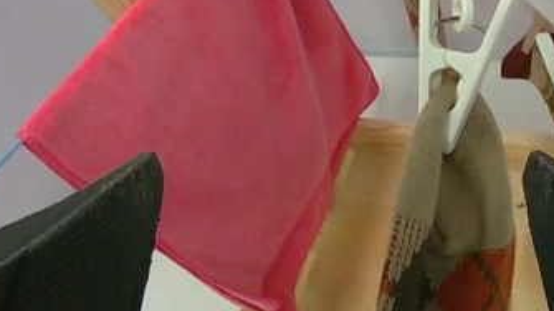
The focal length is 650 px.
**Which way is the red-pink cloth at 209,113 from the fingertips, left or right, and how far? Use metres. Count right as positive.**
-0.10

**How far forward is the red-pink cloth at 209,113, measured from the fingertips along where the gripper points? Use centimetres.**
21

